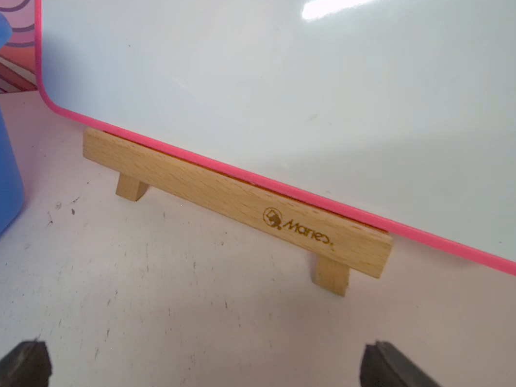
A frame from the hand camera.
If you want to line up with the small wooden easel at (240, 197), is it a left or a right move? right
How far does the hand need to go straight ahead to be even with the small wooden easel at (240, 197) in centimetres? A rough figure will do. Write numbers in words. ten centimetres
